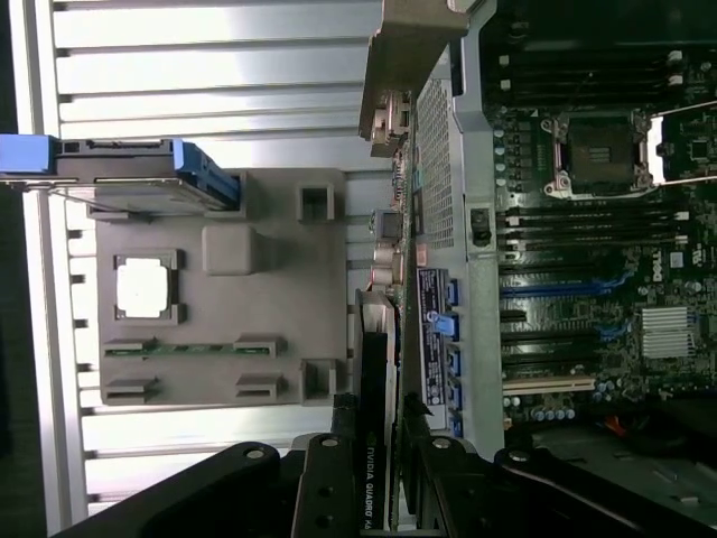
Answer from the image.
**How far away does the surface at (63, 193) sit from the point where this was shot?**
26.1 centimetres, roughly.

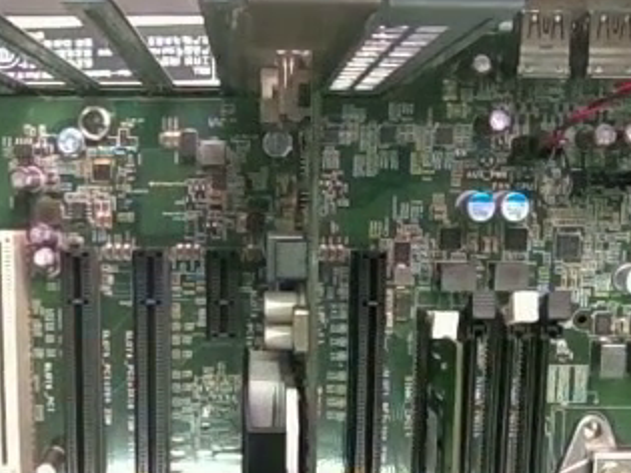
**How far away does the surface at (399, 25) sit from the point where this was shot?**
13.2 centimetres, roughly.

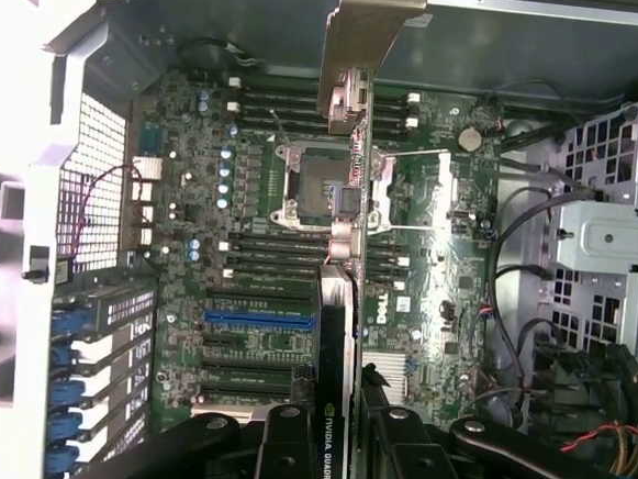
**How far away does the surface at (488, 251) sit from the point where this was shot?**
37.8 centimetres, roughly.

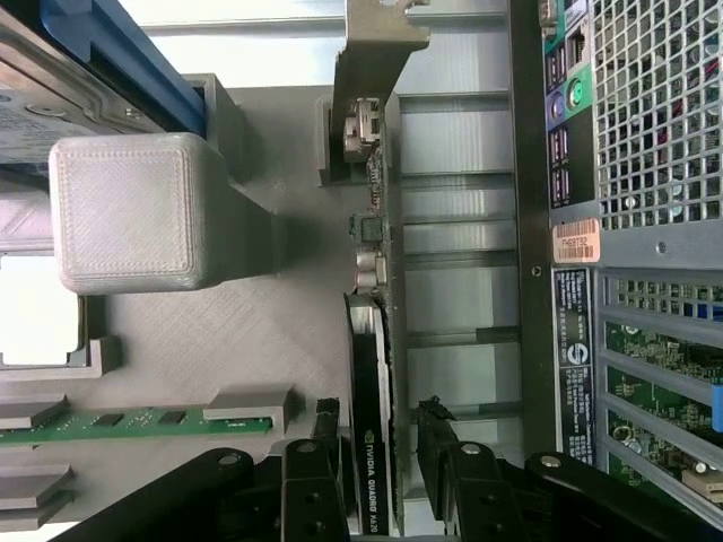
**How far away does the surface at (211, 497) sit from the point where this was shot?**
8.6 centimetres, roughly.

